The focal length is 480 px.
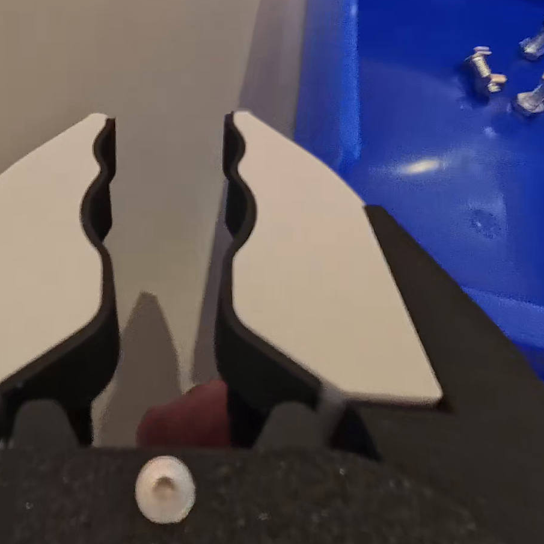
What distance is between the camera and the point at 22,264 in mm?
75

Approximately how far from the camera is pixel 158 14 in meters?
0.251

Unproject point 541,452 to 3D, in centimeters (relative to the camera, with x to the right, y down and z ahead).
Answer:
(2.9, 1.8, 7.1)

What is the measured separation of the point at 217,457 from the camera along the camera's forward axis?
5.9 centimetres

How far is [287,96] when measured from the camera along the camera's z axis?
0.834 feet

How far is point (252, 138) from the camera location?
11.0 cm

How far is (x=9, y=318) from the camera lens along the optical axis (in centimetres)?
6.8

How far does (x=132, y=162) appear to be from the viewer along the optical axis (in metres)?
0.213

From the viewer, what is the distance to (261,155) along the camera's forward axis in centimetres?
10.6

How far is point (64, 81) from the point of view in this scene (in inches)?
8.51
